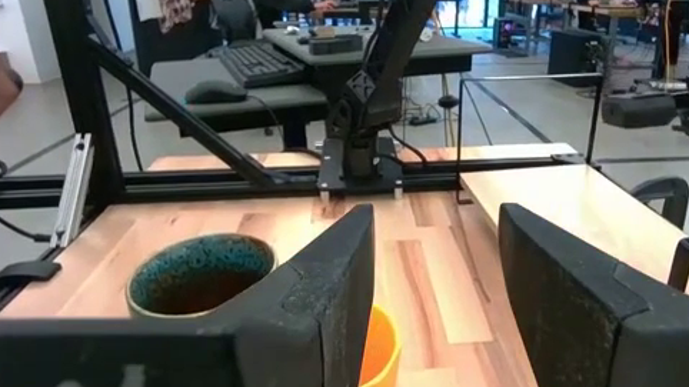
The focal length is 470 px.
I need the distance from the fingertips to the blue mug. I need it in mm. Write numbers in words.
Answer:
three hundred nineteen millimetres
